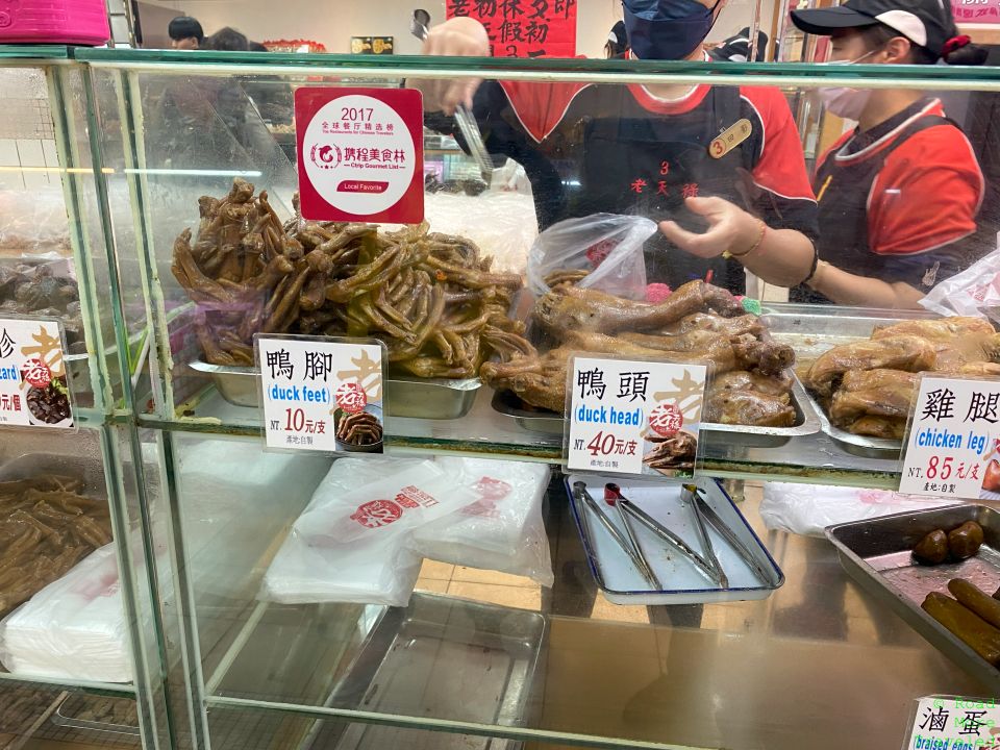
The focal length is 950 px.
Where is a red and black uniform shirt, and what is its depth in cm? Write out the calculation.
Position in the image: (651, 159)
Edge pixels: (479, 122), (810, 191)
Size in pixels = sqrt((810 - 479)^2 + (191 - 122)^2) = 338 px
Actual size: about 49.4 cm
Distance = focal length * actual size / size in pixels = 950 * 49.4 / 338 = 138.8 cm
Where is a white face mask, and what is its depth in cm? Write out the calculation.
Position in the image: (846, 96)
Edge pixels: (841, 116), (863, 54)
Size in pixels = sqrt((863 - 841)^2 + (116 - 54)^2) = 66 px
Actual size: about 9.4 cm
Distance = focal length * actual size / size in pixels = 950 * 9.4 / 66 = 135.3 cm
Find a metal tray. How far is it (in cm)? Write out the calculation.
Position in the image: (731, 432)
Edge pixels: (491, 404), (819, 426)
Size in pixels = sqrt((819 - 491)^2 + (426 - 404)^2) = 329 px
Actual size: about 41.6 cm
Distance = focal length * actual size / size in pixels = 950 * 41.6 / 329 = 120.1 cm
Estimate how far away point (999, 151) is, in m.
1.275
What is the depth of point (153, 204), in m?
1.199
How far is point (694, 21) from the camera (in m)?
1.848
